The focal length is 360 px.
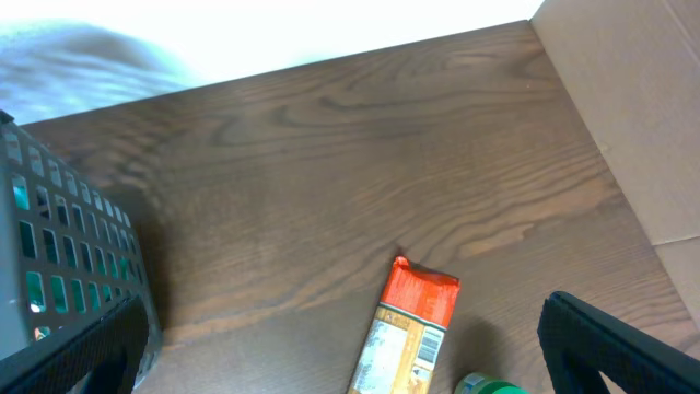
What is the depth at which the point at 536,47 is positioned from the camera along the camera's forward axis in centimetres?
58.9

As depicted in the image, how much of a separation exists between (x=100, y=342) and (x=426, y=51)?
59.3 cm

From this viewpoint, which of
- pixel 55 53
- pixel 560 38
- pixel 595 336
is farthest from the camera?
pixel 560 38

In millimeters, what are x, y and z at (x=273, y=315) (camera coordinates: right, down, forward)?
(-91, 150, 442)

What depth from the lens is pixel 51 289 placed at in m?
0.228

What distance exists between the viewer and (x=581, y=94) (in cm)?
54.3

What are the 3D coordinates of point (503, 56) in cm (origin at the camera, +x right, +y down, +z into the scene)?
(25.8, -22.8, 57.9)

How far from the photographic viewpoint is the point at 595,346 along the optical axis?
0.072m

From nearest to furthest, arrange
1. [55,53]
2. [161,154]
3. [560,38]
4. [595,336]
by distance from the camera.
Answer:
1. [595,336]
2. [55,53]
3. [161,154]
4. [560,38]

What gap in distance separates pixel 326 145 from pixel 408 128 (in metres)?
0.125

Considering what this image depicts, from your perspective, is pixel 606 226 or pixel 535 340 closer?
pixel 535 340

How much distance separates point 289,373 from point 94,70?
1.481 ft

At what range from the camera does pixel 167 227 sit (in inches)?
18.40

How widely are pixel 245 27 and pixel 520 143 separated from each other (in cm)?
42.2

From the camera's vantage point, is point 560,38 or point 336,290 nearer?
point 336,290

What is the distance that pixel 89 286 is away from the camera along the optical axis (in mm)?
283

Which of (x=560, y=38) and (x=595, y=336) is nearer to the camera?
(x=595, y=336)

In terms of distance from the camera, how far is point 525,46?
1.928 ft

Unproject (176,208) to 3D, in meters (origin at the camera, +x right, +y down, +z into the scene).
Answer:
(-0.229, 0.018, 0.476)

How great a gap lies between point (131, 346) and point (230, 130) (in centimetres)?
45.9

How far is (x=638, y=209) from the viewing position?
50.4 centimetres

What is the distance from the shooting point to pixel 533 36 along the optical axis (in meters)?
0.595

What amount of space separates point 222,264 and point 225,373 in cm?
13.0
